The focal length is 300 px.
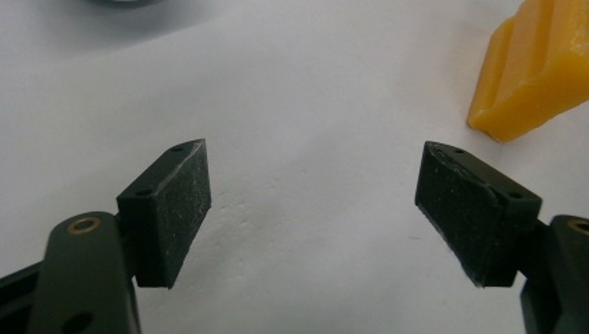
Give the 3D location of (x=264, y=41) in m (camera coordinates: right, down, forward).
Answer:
(-0.020, -0.082, 0.196)

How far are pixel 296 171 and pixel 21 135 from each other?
0.134m

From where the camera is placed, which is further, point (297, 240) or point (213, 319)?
point (297, 240)

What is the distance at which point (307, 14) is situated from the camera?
0.699ft

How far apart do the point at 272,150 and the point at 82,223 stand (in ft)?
0.339

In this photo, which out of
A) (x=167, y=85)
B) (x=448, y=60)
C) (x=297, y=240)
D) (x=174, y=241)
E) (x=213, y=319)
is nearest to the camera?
(x=174, y=241)

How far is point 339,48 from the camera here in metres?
0.205

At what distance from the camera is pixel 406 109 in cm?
19.4

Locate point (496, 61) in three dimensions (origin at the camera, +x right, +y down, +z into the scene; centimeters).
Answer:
(13.9, -7.2, 20.5)

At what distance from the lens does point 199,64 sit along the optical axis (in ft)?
0.587

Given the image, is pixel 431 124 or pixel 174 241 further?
pixel 431 124

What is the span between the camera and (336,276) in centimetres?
14.4

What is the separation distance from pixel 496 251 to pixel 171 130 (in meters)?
0.148

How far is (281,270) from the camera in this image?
14.1 centimetres

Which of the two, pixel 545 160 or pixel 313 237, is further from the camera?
pixel 545 160

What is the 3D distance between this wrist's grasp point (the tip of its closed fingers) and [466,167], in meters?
0.050

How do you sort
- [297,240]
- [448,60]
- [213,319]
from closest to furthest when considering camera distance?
[213,319]
[297,240]
[448,60]

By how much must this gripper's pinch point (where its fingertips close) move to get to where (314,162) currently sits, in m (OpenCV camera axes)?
(0.006, 0.002, 0.059)

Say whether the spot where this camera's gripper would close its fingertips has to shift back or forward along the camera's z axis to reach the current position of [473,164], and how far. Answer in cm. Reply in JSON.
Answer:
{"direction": "back", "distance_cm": 2.0}

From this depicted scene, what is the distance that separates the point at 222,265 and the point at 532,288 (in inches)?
4.40

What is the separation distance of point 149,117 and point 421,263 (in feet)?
0.530

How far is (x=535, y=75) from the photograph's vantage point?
154 mm

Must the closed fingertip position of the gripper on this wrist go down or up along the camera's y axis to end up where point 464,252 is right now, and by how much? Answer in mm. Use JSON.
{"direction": "down", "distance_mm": 28}

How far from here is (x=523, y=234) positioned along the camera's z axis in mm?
72

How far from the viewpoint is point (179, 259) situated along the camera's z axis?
0.083m

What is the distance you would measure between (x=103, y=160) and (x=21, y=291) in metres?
0.095

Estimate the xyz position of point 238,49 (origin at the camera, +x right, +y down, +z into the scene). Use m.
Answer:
(-0.035, -0.074, 0.189)
